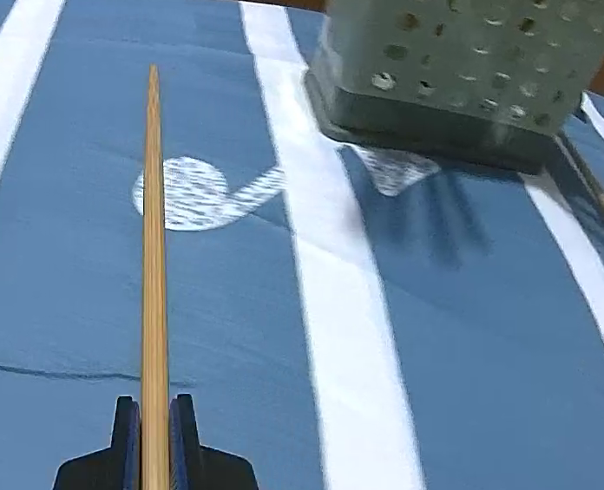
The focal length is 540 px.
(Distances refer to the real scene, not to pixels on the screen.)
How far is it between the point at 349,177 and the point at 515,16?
4.10 inches

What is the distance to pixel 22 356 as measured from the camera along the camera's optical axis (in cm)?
12.8

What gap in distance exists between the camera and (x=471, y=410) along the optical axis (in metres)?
0.16

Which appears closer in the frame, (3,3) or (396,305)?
(396,305)

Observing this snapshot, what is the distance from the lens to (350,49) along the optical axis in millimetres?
214

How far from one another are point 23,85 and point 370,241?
0.16 m

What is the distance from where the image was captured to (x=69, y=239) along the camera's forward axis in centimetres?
15.9

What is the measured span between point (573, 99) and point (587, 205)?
0.202ft

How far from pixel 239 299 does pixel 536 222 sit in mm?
159

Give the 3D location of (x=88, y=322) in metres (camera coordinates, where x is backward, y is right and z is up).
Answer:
(-0.141, -0.060, -0.022)

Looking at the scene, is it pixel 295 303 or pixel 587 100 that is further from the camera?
pixel 587 100

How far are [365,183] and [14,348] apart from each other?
0.15 meters

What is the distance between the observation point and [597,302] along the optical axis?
21.6cm

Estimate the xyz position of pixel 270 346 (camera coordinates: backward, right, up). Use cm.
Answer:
(-15.4, -0.9, -2.9)

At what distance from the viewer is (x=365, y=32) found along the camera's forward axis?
8.02 inches

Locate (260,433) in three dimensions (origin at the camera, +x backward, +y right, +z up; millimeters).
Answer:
(-135, -9, -49)

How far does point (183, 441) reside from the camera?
9.5 cm

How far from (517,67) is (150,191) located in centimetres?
17.3

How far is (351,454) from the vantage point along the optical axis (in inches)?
5.43

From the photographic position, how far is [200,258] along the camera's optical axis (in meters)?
0.17

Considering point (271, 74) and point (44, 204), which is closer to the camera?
point (44, 204)

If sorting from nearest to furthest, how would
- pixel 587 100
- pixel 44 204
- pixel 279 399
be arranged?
1. pixel 279 399
2. pixel 44 204
3. pixel 587 100

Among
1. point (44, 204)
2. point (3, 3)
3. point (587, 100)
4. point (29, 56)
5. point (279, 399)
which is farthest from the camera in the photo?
point (587, 100)
